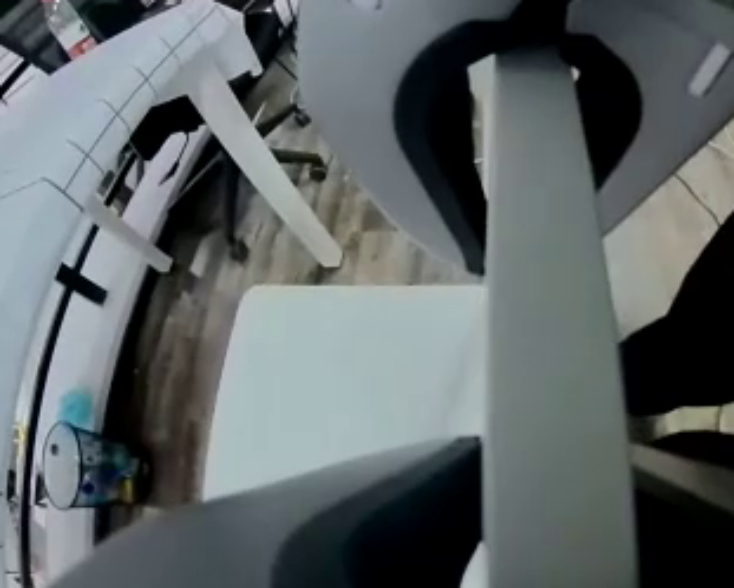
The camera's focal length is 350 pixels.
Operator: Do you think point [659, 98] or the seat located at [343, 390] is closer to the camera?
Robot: Point [659, 98], I think.
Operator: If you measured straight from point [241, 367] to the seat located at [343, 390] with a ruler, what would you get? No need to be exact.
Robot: It's about 7 in.
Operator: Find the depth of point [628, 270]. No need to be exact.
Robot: Point [628, 270] sits about 32 in away.
